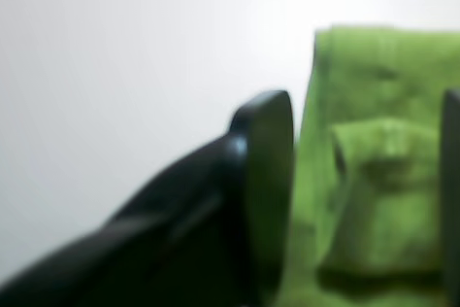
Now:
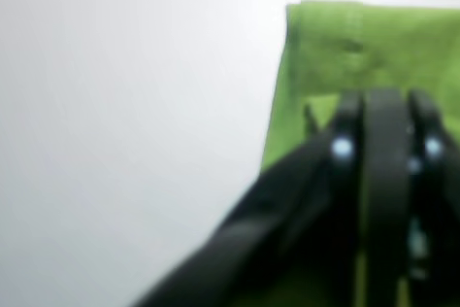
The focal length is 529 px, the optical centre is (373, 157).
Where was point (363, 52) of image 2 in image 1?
[396, 80]
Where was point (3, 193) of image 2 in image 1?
[18, 231]
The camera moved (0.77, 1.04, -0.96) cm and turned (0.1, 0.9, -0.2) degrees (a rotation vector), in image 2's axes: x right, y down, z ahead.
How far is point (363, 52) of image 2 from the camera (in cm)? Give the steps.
Same point in image 1: (396, 80)
Lens distortion: small
With the camera's turn undone = (396, 80) rotated by (-0.1, -0.9, 0.2) degrees = (388, 81)
Parallax in y = 81 - 52 = 29 px
Pixels from centre = 81 - 157 = -76 px
Depth = (focal length · move down - pixels from centre · move ahead) / parallax = (529 · 1.04 - (-76) · (-0.96)) / 29 = (550.16 - 72.96) / 29 = 477.2 / 29 = 16.5 cm
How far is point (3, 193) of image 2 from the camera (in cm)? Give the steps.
Same point in image 1: (18, 231)
Lens distortion: small
With the camera's turn undone = (18, 231) rotated by (-0.1, -0.9, 0.2) degrees = (5, 231)
Parallax in y = 231 - 193 = 38 px
Pixels from centre = 231 - 157 = 74 px
Depth = (focal length · move down - pixels from centre · move ahead) / parallax = (529 · 1.04 - 74 · (-0.96)) / 38 = (550.16 - (-71.04)) / 38 = 621.2 / 38 = 16.3 cm
